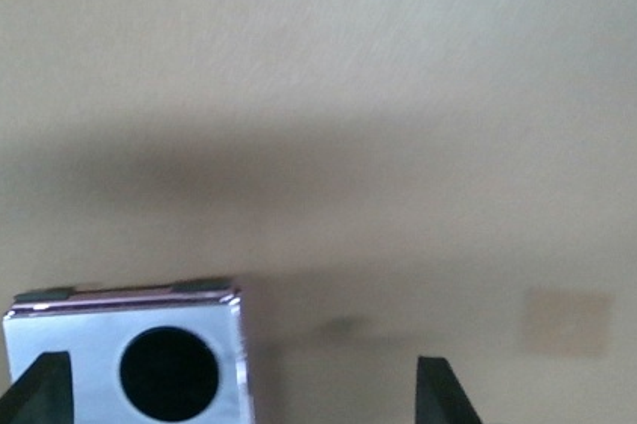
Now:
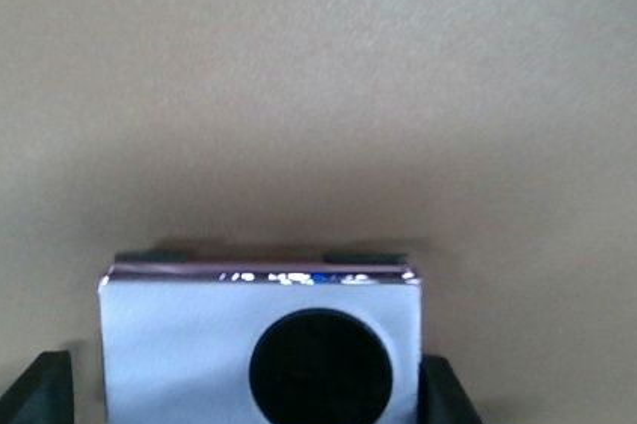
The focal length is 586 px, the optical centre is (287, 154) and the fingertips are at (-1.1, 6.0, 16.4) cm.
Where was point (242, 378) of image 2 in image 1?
[114, 379]
